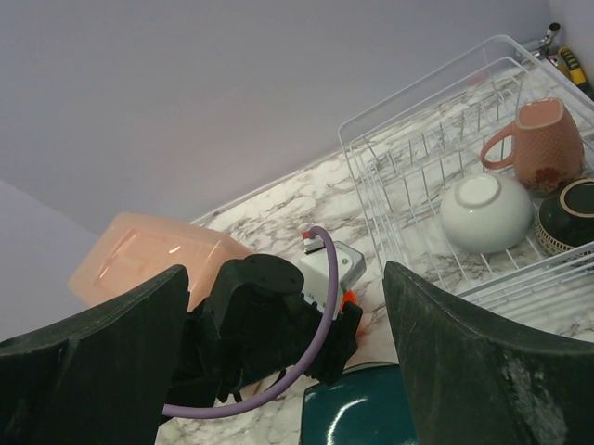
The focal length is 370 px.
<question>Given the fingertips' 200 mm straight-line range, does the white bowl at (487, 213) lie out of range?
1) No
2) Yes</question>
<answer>2</answer>
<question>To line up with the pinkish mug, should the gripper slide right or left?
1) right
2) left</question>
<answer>1</answer>
